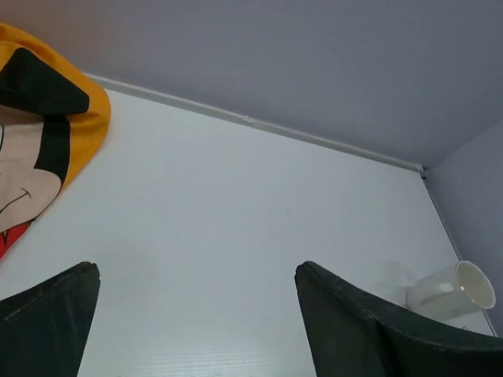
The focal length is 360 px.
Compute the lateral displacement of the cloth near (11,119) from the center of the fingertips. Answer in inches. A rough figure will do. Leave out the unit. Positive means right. -10
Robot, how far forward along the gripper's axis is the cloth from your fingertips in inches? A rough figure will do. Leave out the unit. 13
